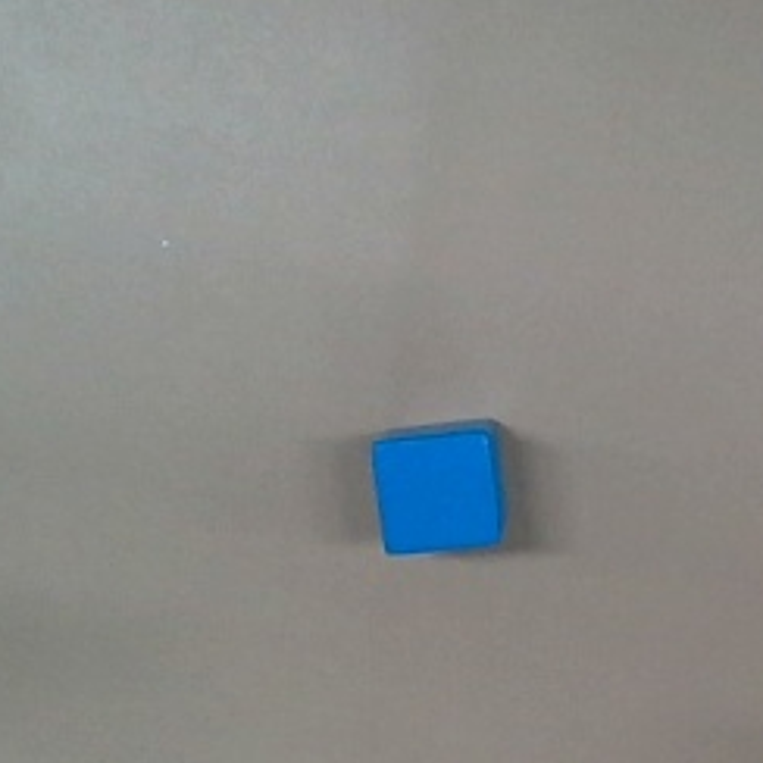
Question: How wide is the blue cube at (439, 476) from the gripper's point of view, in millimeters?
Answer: Somewhere near 55 mm.

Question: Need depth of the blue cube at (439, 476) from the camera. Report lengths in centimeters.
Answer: 50.6 cm or so.

